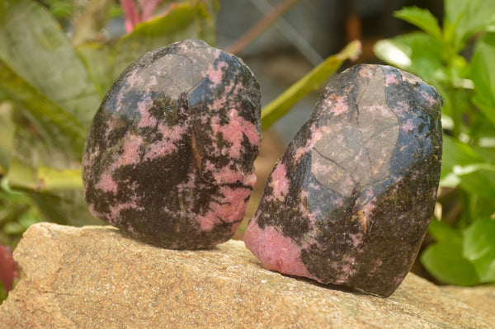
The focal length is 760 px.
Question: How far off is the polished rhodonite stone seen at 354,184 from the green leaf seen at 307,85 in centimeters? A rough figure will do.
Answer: about 12 centimetres

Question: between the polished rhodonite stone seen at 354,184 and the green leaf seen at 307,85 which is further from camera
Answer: the green leaf

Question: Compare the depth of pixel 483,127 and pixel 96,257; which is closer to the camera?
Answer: pixel 96,257

